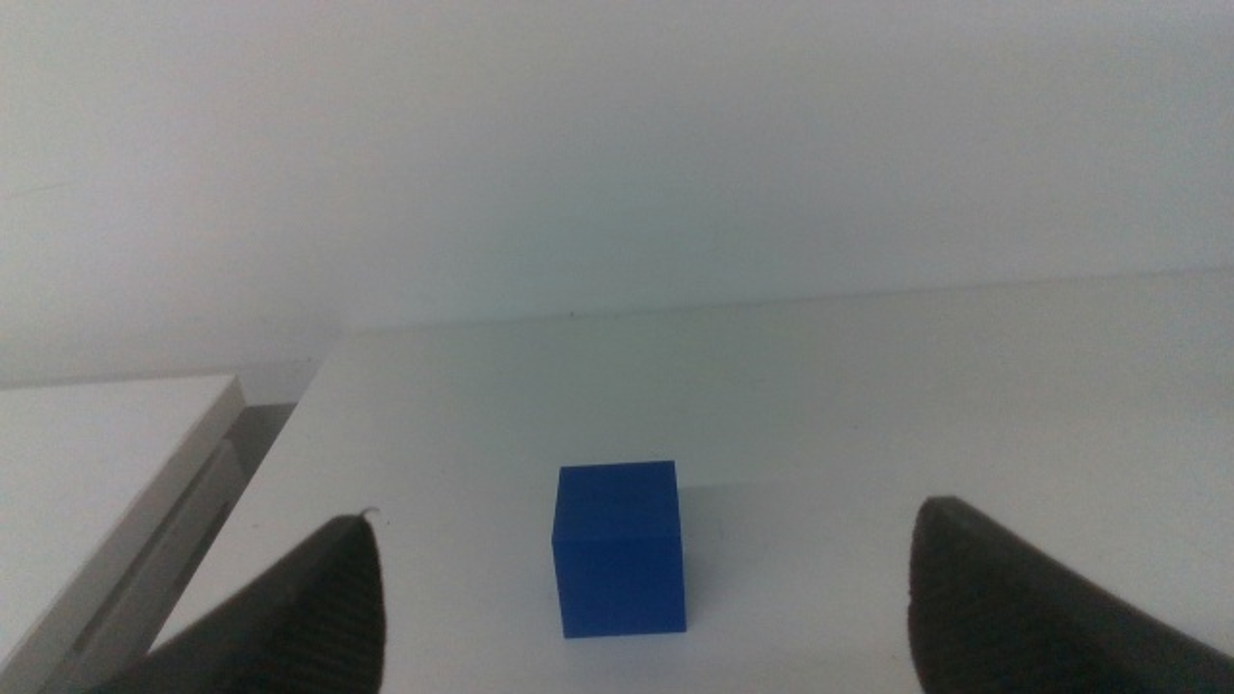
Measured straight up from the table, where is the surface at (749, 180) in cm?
9.2 centimeters

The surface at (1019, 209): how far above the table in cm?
5.6 centimeters

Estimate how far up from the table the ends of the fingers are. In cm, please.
18.6 centimeters

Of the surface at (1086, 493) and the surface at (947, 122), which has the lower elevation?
the surface at (1086, 493)

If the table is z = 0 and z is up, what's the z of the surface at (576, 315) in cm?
0.0 centimeters

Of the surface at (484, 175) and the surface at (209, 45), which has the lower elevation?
the surface at (484, 175)

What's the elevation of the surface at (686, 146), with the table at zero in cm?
11.9 centimeters

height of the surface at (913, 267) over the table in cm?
1.9 centimeters

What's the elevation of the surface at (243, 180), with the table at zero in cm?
11.9 centimeters

